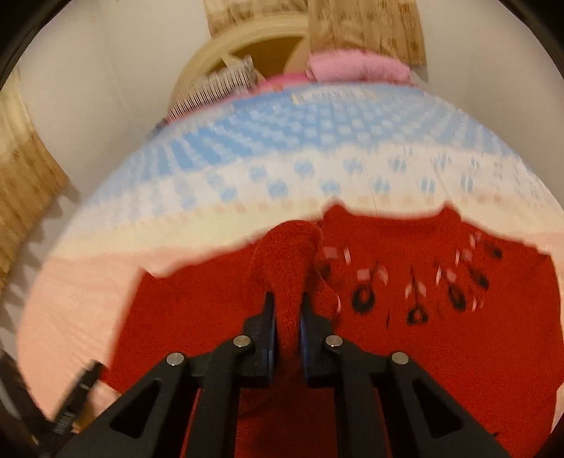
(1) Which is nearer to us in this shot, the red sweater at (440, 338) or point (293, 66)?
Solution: The red sweater at (440, 338)
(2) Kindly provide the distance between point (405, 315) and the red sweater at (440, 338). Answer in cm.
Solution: 3.9 centimeters
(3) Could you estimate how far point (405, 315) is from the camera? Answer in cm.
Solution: 14.9 centimeters
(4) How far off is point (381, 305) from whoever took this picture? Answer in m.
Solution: 0.160 meters
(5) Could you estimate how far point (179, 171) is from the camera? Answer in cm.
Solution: 43.5 centimeters
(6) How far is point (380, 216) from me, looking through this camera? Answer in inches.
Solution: 8.9 inches
